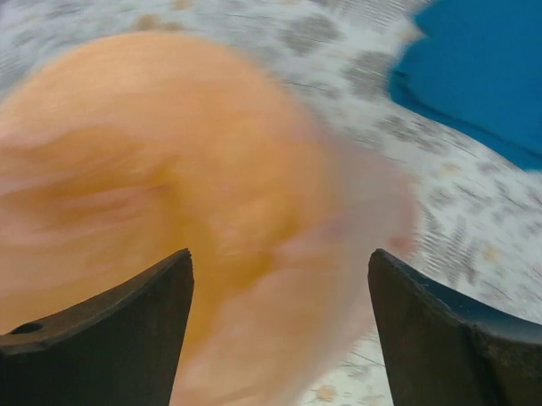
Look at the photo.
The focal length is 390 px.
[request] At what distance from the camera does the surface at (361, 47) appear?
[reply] roughly 17.5 inches
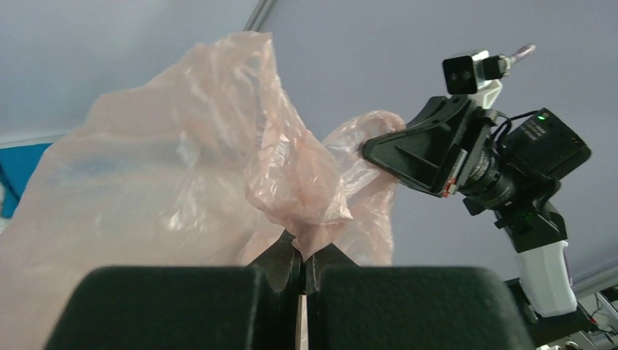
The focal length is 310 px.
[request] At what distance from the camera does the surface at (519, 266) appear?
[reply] roughly 16.7 inches
